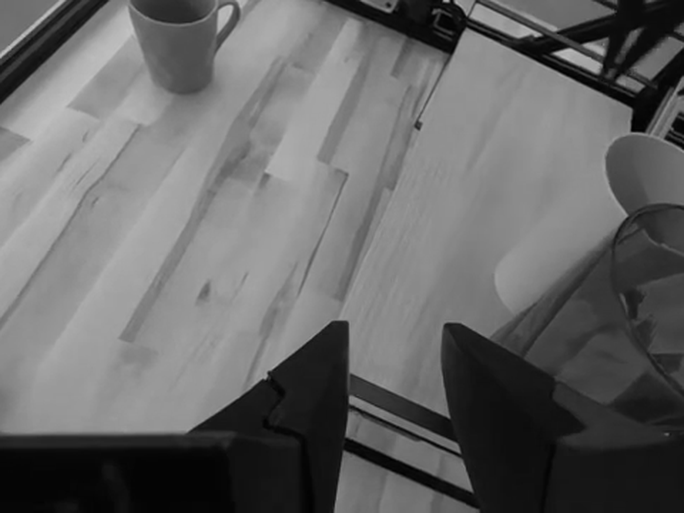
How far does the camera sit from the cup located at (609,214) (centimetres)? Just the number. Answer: 22.8
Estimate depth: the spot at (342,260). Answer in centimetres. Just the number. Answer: 49.0
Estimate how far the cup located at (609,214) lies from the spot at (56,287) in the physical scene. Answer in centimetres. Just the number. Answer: 43.7
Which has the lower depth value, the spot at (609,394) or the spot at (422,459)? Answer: spot at (609,394)
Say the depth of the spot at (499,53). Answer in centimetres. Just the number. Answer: 47.0
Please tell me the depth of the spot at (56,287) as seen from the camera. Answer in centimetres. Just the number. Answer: 41.8
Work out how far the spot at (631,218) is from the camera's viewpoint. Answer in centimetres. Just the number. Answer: 17.7
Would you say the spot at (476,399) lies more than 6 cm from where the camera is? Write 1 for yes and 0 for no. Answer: 1
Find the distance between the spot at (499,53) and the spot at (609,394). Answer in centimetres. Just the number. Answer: 40.0
